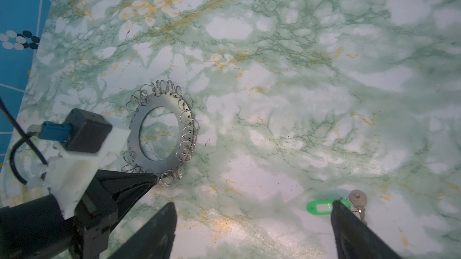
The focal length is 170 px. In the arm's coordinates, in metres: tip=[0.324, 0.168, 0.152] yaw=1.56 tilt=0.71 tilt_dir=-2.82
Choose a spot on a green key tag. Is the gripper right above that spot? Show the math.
Green key tag: pixel (319, 207)
Spot straight below the gripper: (278, 177)
Offset right in the image ≈ 0.046 m
Offset up in the image ≈ -0.029 m
Image right, in the arm's axes = (cos(yaw), sin(yaw)) = (cos(1.56), sin(1.56)) = (0.011, 1.000)
Image up, in the arm's axes = (-sin(yaw), cos(yaw)) = (-1.000, 0.011)
Move = offset right × image right + offset up × image up = 0.046 × (0.011, 1.000) + (-0.029) × (-1.000, 0.011) = (0.030, 0.046) m
Target = tip + move = (0.324, 0.168) + (0.030, 0.046) = (0.354, 0.214) m
Length of the move = √(0.030² + 0.046²) = 0.055 m
Lined up (within 0.02 m)? 0.055 ≥ 0.02, so no
